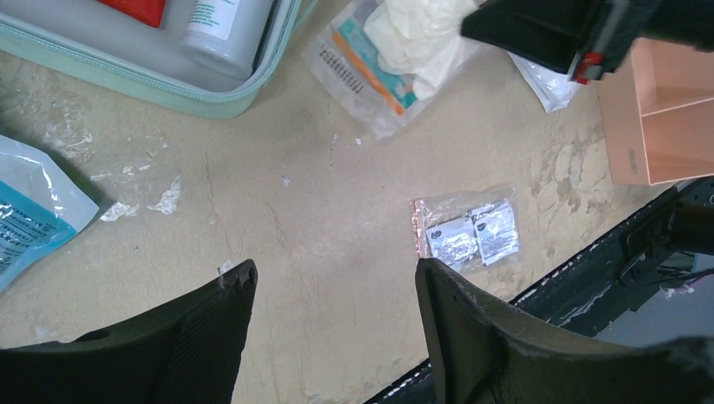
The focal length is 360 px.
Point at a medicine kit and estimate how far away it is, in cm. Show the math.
Pixel: (187, 54)
Opposite edges: (26, 59), (280, 59)
Apparent size = 280 - 26 = 254 px
True size ~ 15.0 cm
Depth = focal length * true size / apparent size = 360 * 15.0 / 254 = 21.3 cm
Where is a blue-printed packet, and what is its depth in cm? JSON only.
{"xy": [48, 209], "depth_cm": 22.4}
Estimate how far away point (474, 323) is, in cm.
9.3
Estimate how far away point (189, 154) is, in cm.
26.5
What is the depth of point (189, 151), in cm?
26.4
